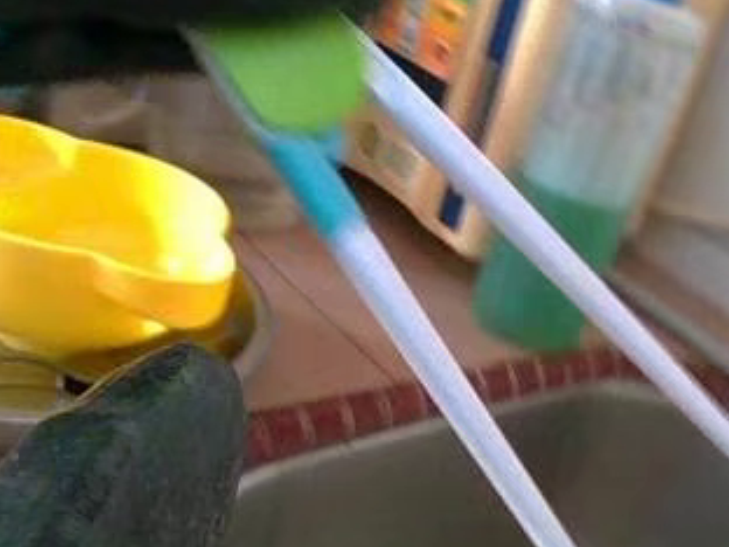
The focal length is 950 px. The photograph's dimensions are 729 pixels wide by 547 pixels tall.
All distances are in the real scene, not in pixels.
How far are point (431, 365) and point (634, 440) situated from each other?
1.091 feet

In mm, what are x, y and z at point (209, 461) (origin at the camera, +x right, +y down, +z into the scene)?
(-15, 18, 91)

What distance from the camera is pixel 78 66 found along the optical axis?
14.4 cm

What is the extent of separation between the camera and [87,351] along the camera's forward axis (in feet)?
1.097

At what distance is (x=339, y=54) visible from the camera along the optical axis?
146mm

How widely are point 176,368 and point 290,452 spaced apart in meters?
0.269

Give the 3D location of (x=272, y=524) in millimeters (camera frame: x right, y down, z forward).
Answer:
(-35, 97, 362)

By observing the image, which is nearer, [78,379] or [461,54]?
[78,379]

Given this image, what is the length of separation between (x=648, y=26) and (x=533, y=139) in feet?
0.234

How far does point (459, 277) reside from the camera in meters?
0.498

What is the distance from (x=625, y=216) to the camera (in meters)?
0.431

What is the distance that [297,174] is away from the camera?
153mm

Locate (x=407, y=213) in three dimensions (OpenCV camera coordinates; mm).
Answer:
(26, -34, 544)

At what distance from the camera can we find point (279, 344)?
1.332ft

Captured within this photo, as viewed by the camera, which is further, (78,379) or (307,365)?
(307,365)

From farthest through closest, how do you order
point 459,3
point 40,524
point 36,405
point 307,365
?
point 459,3
point 307,365
point 36,405
point 40,524

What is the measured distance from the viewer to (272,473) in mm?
349

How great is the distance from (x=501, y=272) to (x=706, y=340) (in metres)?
0.134

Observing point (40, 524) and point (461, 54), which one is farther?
point (461, 54)

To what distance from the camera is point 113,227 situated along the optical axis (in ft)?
1.288

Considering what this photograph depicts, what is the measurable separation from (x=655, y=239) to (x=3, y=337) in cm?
41.0

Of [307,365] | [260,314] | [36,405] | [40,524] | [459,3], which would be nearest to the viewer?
[40,524]
